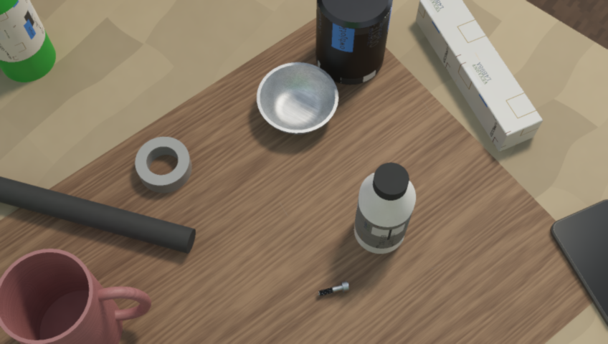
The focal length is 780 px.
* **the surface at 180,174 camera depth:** 78 centimetres.
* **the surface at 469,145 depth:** 81 centimetres.
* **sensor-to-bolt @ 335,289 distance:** 74 centimetres.
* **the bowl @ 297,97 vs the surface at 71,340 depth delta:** 20 centimetres.
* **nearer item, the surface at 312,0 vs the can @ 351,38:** The can @ 351,38.
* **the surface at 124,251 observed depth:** 76 centimetres.
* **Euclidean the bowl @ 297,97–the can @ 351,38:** 10 centimetres.
